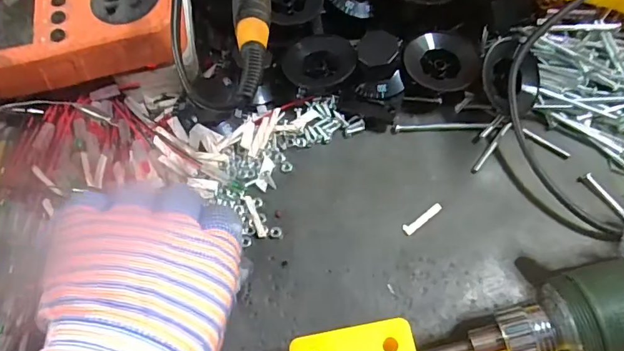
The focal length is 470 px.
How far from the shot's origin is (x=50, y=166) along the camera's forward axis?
0.291 meters

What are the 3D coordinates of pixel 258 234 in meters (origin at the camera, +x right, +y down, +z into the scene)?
(-0.033, 0.036, 0.291)

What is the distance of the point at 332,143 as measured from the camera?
31.9cm

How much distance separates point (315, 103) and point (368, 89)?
37 millimetres

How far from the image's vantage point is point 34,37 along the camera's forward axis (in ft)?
0.916

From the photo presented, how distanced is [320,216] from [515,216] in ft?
0.399

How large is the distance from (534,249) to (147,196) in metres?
0.225

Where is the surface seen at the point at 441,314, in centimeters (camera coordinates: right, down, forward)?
(7.4, 7.9, 27.2)

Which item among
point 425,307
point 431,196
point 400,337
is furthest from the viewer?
point 431,196

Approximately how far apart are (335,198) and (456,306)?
96mm

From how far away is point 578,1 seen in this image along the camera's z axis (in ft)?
0.990

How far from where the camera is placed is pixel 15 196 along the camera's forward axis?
284 millimetres

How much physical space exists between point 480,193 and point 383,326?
121 millimetres

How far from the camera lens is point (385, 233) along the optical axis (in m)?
0.293

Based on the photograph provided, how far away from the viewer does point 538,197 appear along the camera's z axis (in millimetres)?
299

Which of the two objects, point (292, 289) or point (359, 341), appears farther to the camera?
point (292, 289)

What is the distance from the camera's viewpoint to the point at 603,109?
31.9 centimetres

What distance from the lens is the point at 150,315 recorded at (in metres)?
0.193

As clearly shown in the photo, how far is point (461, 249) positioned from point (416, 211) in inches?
1.38

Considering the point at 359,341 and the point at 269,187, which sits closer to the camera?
the point at 359,341

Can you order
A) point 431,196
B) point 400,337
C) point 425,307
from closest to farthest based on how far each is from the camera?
point 400,337 < point 425,307 < point 431,196

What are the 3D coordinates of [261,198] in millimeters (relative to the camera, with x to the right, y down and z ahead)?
(-32, 14, 303)

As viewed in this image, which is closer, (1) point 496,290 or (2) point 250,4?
(2) point 250,4
